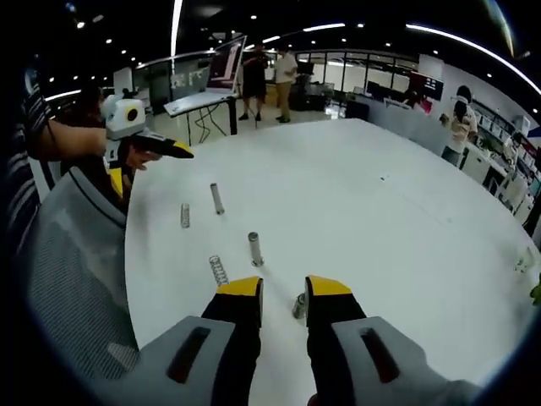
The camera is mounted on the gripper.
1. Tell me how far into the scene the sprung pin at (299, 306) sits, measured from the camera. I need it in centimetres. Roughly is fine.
16
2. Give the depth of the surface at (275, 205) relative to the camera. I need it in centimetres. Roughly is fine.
33
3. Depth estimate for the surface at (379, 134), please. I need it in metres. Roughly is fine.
0.77
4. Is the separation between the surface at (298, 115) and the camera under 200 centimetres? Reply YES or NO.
NO
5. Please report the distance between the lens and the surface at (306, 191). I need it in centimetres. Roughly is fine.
36
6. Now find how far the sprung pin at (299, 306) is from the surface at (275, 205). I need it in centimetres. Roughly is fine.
20
